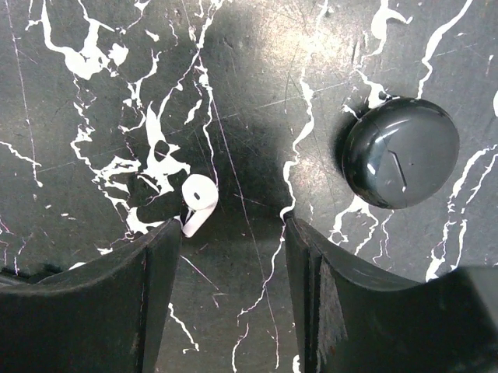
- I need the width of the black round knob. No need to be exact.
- 5 cm.
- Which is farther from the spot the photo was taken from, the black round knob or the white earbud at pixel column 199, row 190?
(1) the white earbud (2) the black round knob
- (1)
